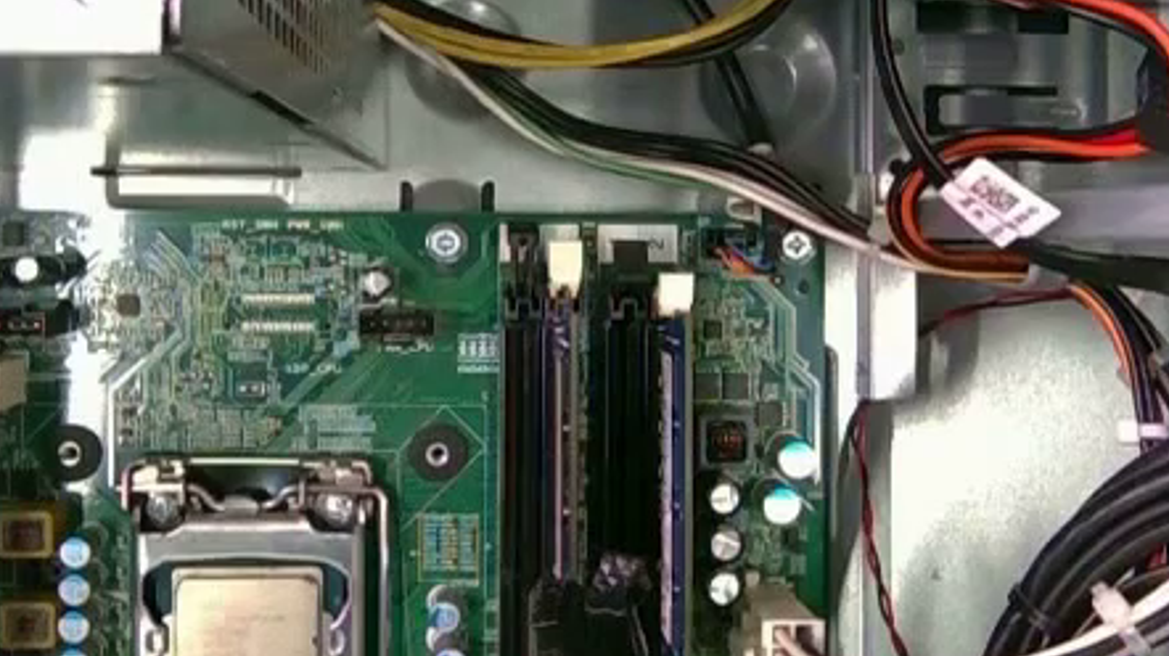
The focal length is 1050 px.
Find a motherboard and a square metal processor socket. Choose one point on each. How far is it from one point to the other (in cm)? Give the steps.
Motherboard: pixel (59, 501), depth: about 21.4 cm
Square metal processor socket: pixel (247, 625), depth: about 21.0 cm
Difference in the image plane: about 4.6 cm
Depth difference = 21.4 - 21.0 = 0.4 cm
Total distance = sqrt(difference in the image plane^2 + depth difference^2) = sqrt(4.6^2 + 0.4^2) = 4.6 cm
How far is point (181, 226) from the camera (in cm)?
21.7
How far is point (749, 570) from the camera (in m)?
0.21
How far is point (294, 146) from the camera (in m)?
0.16
